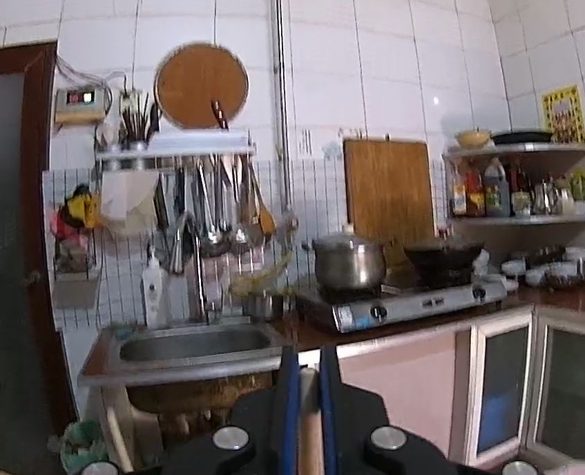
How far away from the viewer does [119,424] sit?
1.108 metres

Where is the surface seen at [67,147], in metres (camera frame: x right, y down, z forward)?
(-0.854, -0.343, 1.428)

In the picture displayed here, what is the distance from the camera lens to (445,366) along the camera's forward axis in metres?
1.343

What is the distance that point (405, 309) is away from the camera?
1.292 meters

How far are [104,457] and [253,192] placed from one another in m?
1.083

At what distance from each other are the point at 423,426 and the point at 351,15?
1.779 meters

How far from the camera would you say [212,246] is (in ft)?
4.914

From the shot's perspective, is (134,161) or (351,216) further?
(351,216)

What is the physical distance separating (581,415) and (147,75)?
2.081 metres

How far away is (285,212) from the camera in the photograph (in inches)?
65.11

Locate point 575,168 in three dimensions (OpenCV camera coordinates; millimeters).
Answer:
(1351, -336, 1694)

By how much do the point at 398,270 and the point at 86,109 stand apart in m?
1.362

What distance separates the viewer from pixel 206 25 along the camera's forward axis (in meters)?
1.588

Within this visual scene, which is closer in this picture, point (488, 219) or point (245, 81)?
point (245, 81)

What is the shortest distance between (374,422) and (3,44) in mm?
1912

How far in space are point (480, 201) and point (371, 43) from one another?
90.7 centimetres

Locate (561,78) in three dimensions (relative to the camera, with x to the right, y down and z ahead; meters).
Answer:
(1.350, -0.813, 1.726)

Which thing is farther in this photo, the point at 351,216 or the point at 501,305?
the point at 351,216

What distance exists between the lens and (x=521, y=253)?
200.9cm

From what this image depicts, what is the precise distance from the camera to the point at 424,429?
133.8 cm

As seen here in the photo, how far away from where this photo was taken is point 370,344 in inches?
45.78
